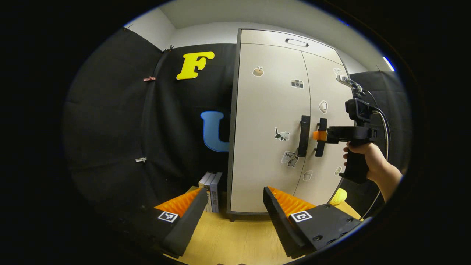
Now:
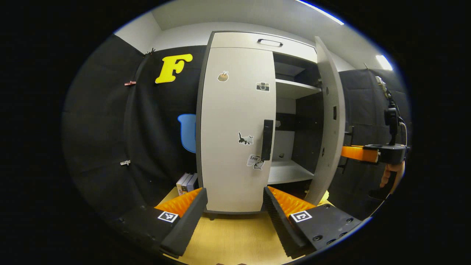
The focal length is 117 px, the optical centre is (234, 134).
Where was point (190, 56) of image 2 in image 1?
[211, 53]
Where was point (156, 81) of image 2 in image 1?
[177, 77]
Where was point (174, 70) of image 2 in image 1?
[196, 67]
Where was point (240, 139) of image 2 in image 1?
[277, 135]
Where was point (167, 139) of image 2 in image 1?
[188, 136]
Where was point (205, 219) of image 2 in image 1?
[224, 221]
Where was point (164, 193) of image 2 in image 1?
[179, 193]
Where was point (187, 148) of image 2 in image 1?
[210, 146]
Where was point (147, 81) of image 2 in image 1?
[167, 77]
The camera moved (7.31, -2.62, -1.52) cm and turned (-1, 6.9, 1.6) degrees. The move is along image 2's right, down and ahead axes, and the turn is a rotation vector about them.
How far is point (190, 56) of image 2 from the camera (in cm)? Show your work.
Same point in image 1: (211, 53)
Lens distortion: too large to triangulate
Depth ≈ 71.4 cm
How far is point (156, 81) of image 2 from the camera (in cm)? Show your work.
Same point in image 1: (177, 77)
Lens distortion: too large to triangulate
Depth ≈ 69.1 cm
